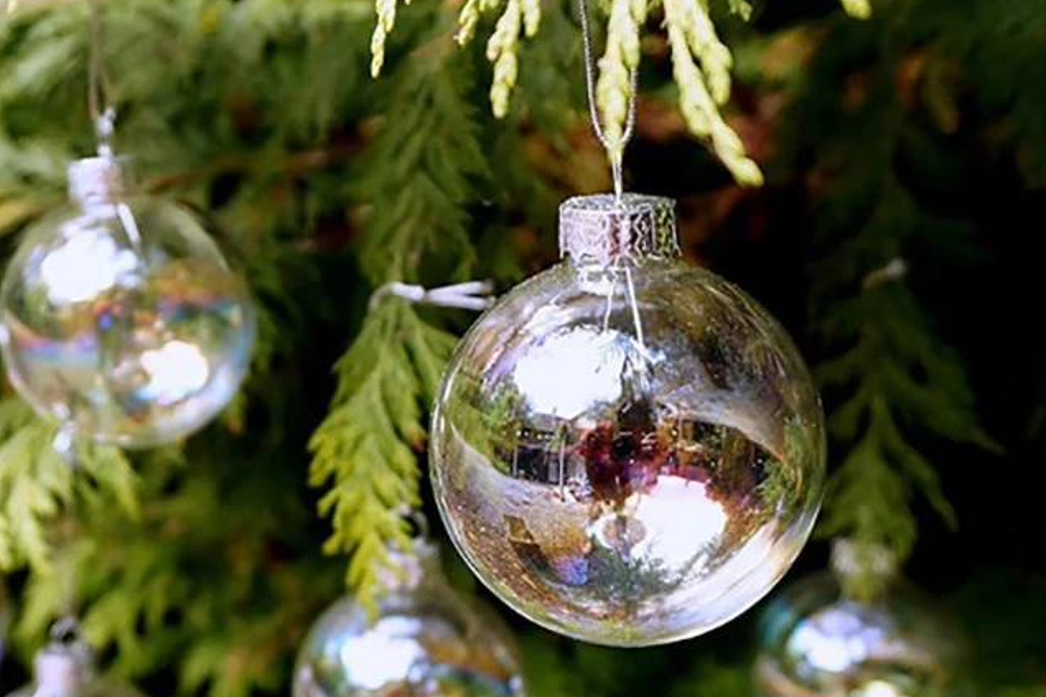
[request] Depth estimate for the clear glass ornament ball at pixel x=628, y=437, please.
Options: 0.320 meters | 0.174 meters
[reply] 0.320 meters
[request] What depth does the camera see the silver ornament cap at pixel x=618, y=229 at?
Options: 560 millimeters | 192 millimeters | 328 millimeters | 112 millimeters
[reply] 328 millimeters
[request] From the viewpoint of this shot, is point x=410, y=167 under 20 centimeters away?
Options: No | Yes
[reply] No
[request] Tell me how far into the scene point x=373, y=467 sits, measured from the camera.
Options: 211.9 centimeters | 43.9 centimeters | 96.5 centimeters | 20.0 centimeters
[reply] 43.9 centimeters
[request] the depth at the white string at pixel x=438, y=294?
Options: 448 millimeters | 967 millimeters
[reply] 448 millimeters
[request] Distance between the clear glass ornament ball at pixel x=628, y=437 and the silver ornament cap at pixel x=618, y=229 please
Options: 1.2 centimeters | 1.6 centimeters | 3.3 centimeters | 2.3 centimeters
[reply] 3.3 centimeters
